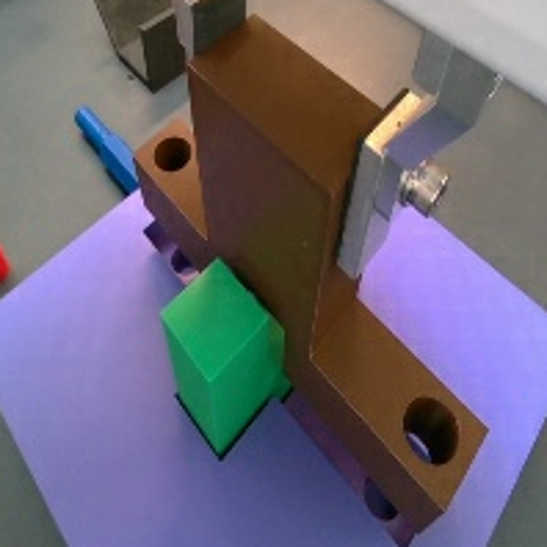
In this image, the depth of pixel column 37, row 283 is roughly 23.1 cm.
Pixel column 211, row 227 appears at a camera distance of 19.0 cm.
Seen from the camera, of pixel column 462, row 106 and pixel column 15, row 4 the further one is pixel column 15, row 4.
Relative to the camera, pixel column 335, row 95 sits at a depth of 13.6 cm.
Pixel column 299, row 531 appears at a camera distance of 18.4 cm.
The direct distance between pixel column 37, row 283 and pixel column 42, row 490 works out to 8.7 cm.
